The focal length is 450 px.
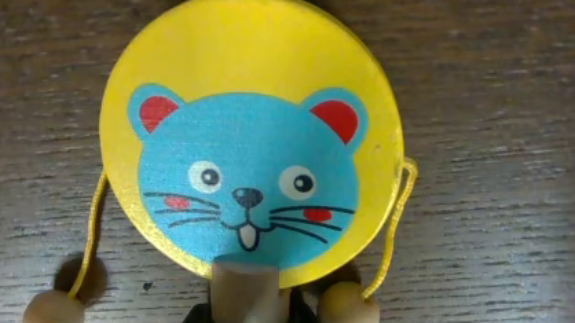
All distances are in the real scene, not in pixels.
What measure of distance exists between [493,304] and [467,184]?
2.7 cm

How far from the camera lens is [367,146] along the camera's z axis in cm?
7.2

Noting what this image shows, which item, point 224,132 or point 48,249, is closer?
point 224,132

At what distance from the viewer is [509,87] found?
76 millimetres

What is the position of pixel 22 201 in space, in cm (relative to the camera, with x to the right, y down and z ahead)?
(-5.5, 0.8, 8.8)

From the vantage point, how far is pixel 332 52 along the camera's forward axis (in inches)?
2.67

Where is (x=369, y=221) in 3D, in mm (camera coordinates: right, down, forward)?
(14, 10, 77)

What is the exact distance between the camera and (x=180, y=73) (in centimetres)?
7.0

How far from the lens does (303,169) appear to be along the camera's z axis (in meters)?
0.073

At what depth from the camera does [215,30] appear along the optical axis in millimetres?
67

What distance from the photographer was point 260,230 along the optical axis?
77mm

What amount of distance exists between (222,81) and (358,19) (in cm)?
2.4

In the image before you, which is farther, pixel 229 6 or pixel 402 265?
pixel 402 265

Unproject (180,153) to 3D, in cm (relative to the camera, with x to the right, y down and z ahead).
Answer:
(-1.8, -0.1, 7.4)

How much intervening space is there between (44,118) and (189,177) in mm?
32

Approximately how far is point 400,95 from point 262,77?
0.025m

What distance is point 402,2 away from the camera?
72 millimetres

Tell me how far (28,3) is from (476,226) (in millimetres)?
90

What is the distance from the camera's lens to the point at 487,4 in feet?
0.236
